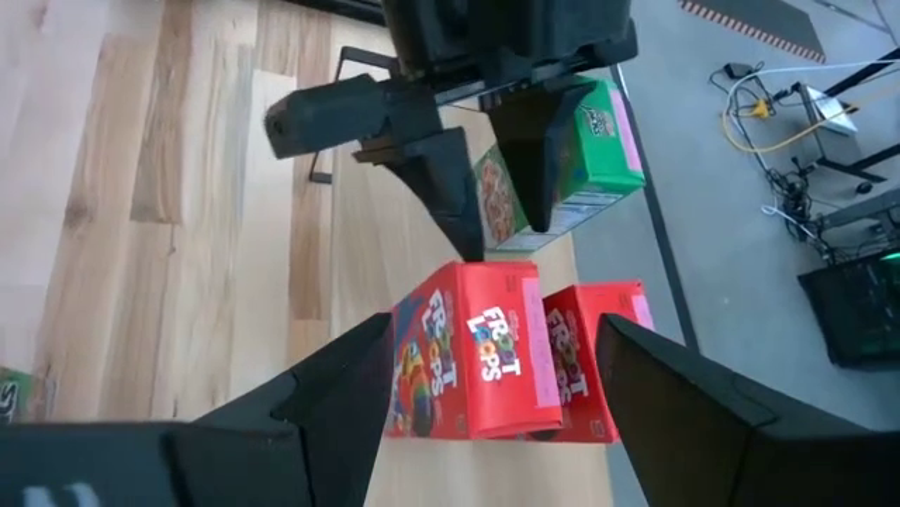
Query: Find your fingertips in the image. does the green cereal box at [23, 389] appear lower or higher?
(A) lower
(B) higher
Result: (A)
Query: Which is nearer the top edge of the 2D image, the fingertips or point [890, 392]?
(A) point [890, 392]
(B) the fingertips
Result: (B)
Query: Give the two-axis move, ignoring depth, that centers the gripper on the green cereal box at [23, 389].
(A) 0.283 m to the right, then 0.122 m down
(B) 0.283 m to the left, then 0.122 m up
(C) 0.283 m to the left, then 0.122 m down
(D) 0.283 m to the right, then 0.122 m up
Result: (C)
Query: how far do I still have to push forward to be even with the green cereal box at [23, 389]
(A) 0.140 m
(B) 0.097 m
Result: (A)
